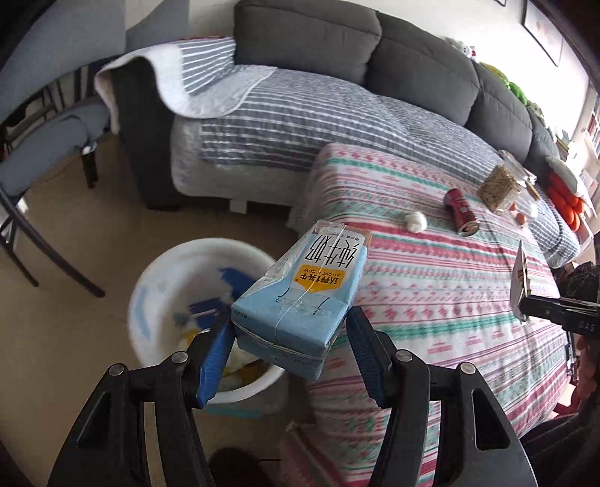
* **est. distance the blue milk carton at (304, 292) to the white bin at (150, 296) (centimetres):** 23.1
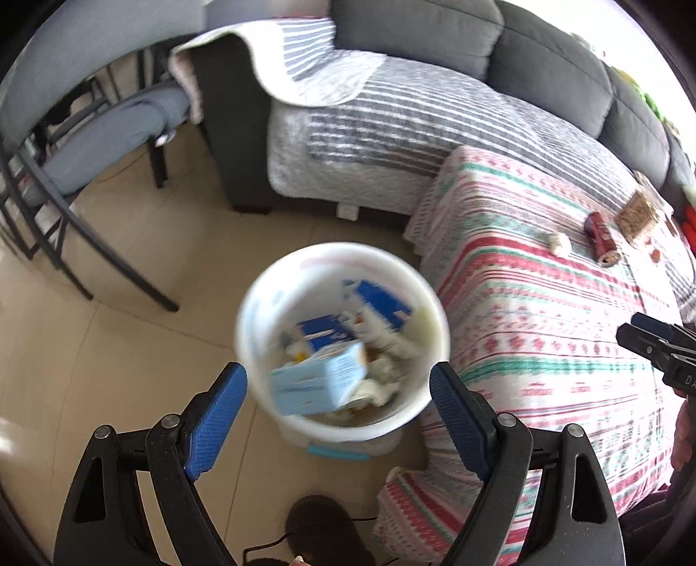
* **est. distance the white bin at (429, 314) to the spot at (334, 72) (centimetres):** 54.9
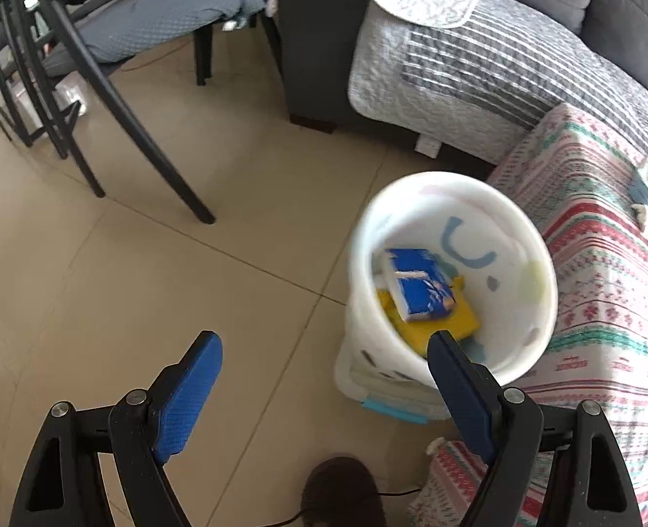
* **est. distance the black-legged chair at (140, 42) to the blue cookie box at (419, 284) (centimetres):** 50.1
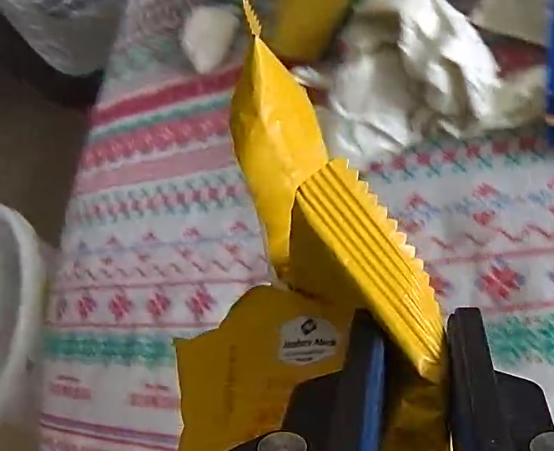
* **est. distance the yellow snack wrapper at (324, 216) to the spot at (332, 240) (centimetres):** 0.5
